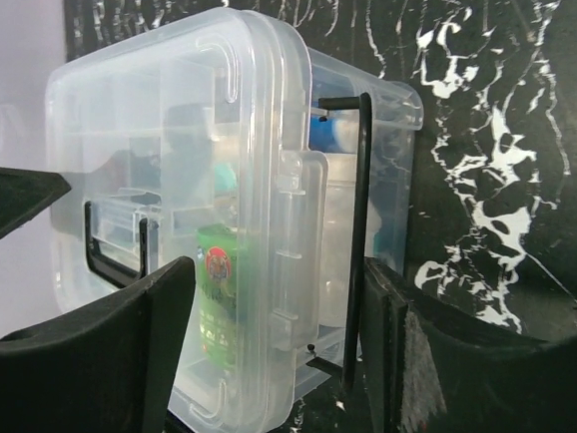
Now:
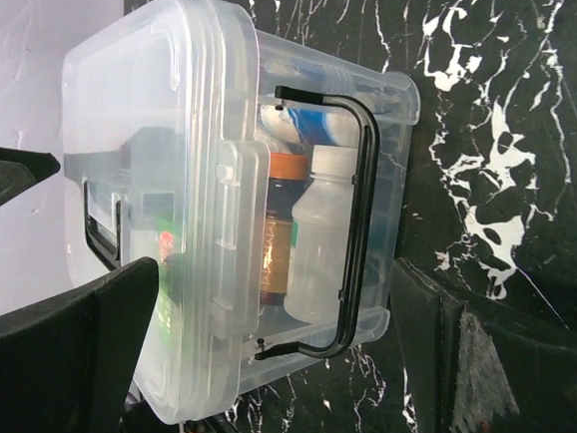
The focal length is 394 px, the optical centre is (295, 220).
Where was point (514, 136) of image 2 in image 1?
[514, 136]
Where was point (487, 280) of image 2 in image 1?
[498, 267]
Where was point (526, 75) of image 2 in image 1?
[521, 82]
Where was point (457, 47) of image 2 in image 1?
[453, 58]
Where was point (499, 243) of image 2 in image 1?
[507, 233]
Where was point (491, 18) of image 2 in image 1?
[484, 32]
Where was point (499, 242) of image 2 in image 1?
[507, 232]
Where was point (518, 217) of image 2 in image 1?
[524, 209]
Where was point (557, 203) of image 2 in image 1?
[559, 193]
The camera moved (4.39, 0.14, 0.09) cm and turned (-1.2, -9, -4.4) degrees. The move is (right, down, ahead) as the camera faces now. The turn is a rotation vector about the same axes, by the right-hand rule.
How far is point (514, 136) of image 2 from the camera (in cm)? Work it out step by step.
In image 1: (514, 136)
Lens distortion: small
Corrected for the turn = (514, 136) rotated by (1.2, 9, 4.4) degrees = (612, 139)
Disparity in x = 612 - 514 = 98 px
Pixels from centre = 612 - 295 = 317 px
Depth = (focal length * move right - pixels from centre * move ahead) / disparity = (394 * 4.39 - 317 * 0.09) / 98 = (1729.66 - 28.53) / 98 = 1701.13 / 98 = 17.4 cm
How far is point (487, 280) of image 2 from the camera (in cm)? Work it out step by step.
In image 1: (498, 267)
Lens distortion: small
Corrected for the turn = (498, 267) rotated by (1.2, 9, 4.4) degrees = (579, 282)
Disparity in x = 579 - 487 = 92 px
Pixels from centre = 579 - 295 = 284 px
Depth = (focal length * move right - pixels from centre * move ahead) / disparity = (394 * 4.39 - 284 * 0.09) / 92 = (1729.66 - 25.56) / 92 = 1704.1 / 92 = 18.5 cm
